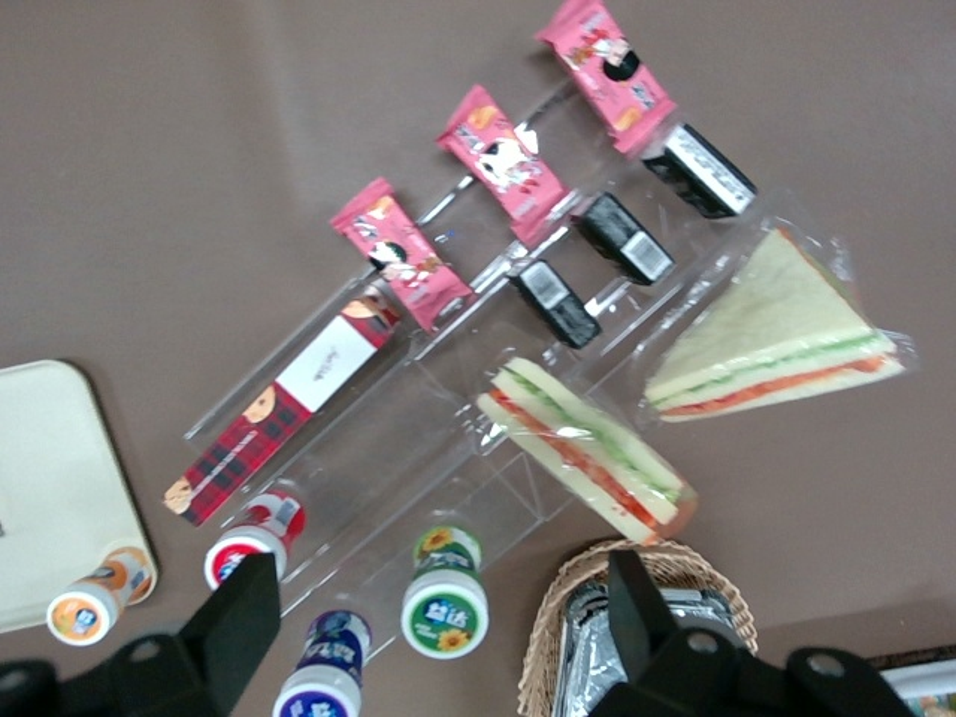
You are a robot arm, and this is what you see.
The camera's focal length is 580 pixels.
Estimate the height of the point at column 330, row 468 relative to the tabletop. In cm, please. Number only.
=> 1.9
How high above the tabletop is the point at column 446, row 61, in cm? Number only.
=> 0.0
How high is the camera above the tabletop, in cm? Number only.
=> 55.4
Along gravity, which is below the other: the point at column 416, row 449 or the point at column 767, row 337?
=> point at column 416, row 449
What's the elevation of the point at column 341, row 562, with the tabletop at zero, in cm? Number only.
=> 2.3
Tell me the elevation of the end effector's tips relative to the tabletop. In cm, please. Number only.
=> 41.3
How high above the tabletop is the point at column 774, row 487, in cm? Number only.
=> 0.0
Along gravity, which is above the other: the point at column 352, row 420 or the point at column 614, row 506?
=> point at column 614, row 506
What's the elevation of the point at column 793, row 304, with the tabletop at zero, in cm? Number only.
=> 21.3
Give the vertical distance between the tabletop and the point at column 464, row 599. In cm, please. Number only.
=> 22.6
